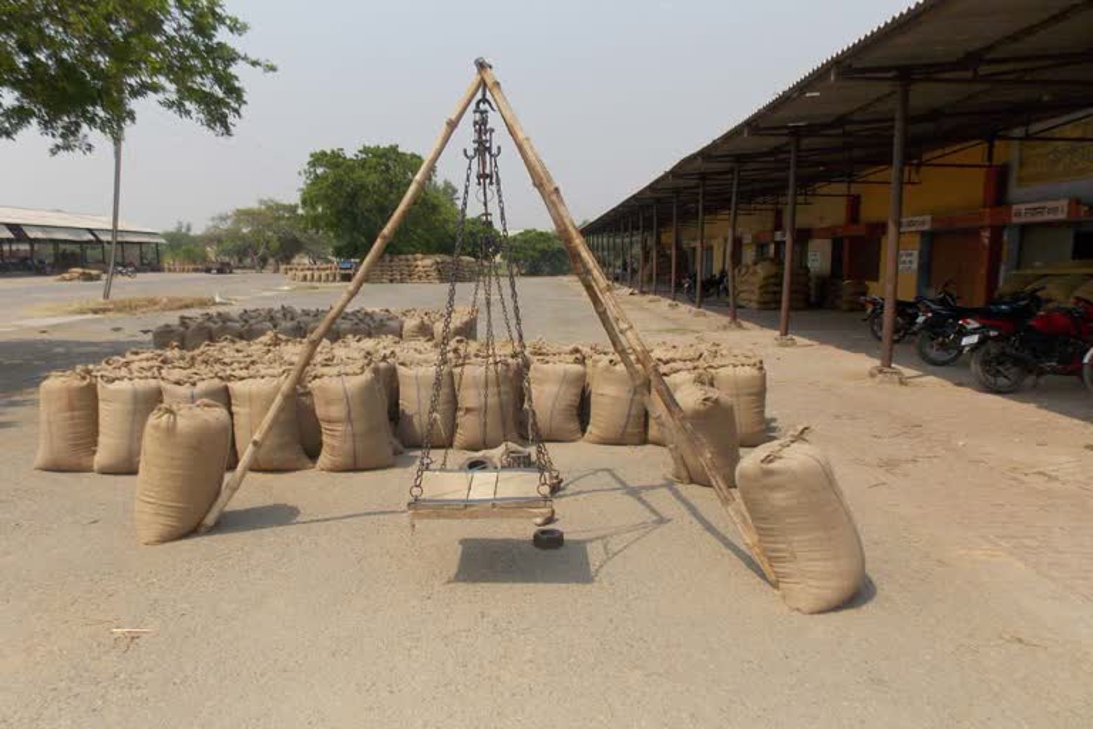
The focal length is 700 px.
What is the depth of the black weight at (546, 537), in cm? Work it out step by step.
Edges: (531, 538), (565, 538)
True size ≈ 18.7 cm
Size in the image = 565 - 531 = 34 px
Distance from the camera = focal length · true size / size in the image = 700 · 18.7 / 34 = 385.0 cm
